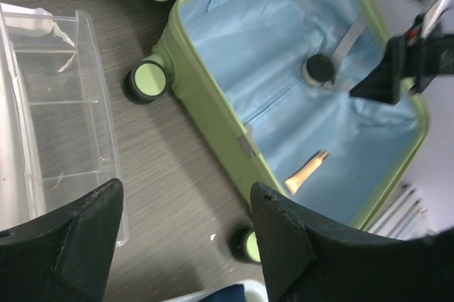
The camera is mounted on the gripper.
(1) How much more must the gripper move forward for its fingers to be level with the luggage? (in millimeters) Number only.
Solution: 385
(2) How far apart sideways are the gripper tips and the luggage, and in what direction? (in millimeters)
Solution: right: 84
